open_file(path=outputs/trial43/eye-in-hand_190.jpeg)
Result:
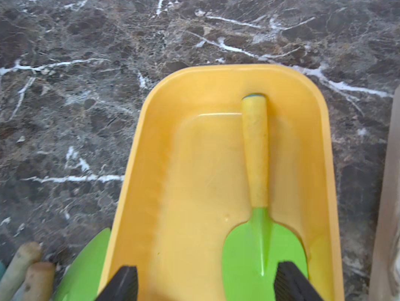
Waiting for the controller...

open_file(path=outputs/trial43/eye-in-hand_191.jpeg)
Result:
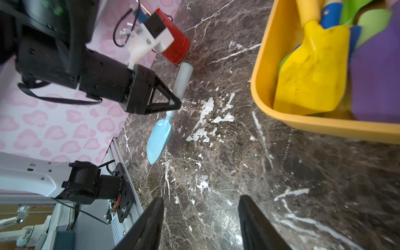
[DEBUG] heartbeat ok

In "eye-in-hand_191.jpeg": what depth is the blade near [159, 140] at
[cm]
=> 30.7 cm.
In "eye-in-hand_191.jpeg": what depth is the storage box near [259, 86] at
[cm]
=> 16.2 cm.
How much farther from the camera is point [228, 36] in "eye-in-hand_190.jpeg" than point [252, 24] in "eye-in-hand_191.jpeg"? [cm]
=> 4.7 cm.
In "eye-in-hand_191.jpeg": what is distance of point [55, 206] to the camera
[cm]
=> 79.0 cm.
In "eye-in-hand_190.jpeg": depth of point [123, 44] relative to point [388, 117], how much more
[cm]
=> 11.6 cm.
